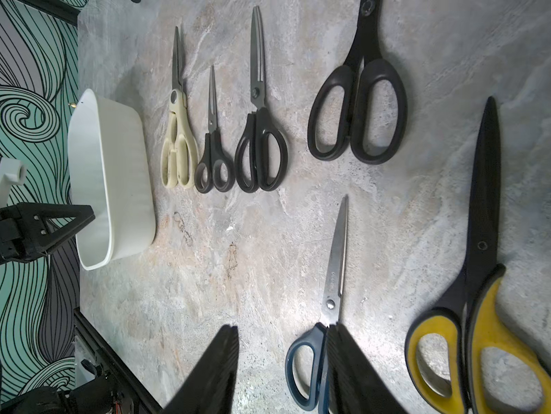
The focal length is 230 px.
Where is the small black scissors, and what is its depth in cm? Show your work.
Position in the image: (259, 128)
Edge pixels: (261, 18), (261, 188)
Size in the image = 188 − 18 = 170 px
True size ≈ 15.2 cm
Depth = focal length × true size ÷ size in the image = 230 × 15.2 ÷ 170 = 20.6 cm
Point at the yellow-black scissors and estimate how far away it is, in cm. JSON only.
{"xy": [461, 318], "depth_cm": 13.5}
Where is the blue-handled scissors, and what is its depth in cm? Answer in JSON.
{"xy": [314, 339], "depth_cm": 19.2}
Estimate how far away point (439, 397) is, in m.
0.143
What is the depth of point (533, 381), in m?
0.123
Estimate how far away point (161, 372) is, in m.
0.367
